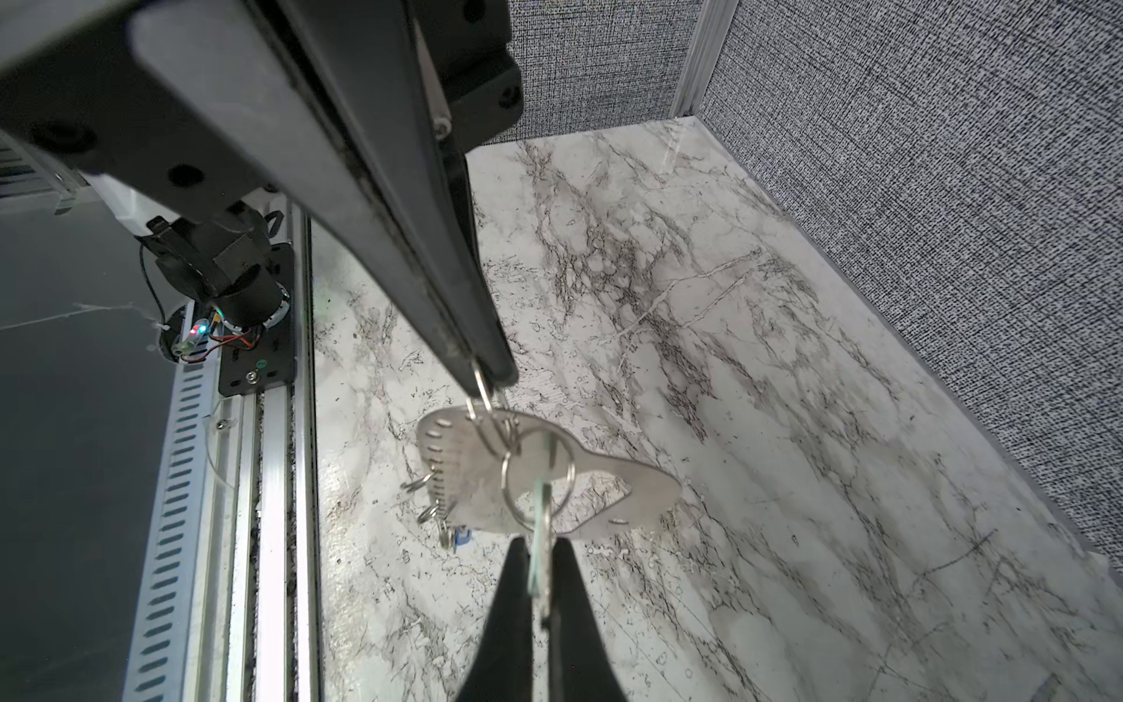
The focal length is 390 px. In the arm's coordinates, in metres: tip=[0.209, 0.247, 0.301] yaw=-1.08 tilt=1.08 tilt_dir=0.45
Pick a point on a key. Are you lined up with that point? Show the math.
Key: at (548, 584)
Where the gripper would land if lowered vertically: (510, 611)
Error right in the image ≈ 0.000 m
Error up in the image ≈ -0.006 m (as if seen from straight overhead; perspective puts the point's pixel above the landing spot)
Image right, in the arm's axes = (cos(yaw), sin(yaw)) = (cos(-1.08), sin(-1.08)) = (0.471, -0.882)
Image up, in the arm's axes = (-sin(yaw), cos(yaw)) = (0.882, 0.471)
Move = error right * image right + error up * image up = 0.000 * (0.471, -0.882) + (-0.006) * (0.882, 0.471) = (-0.005, -0.003) m
Target = tip + move = (0.209, 0.247) + (-0.005, -0.003) = (0.204, 0.244) m
Length of the move = sqrt((-0.005)^2 + (-0.003)^2) = 0.006 m
Lined up (within 0.02 m)? 0.006 < 0.02, so yes
